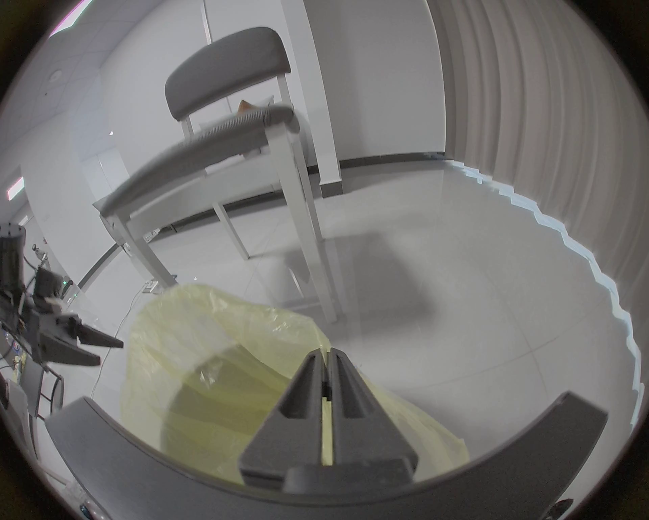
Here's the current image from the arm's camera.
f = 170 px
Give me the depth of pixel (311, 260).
It's 30.4 centimetres away.

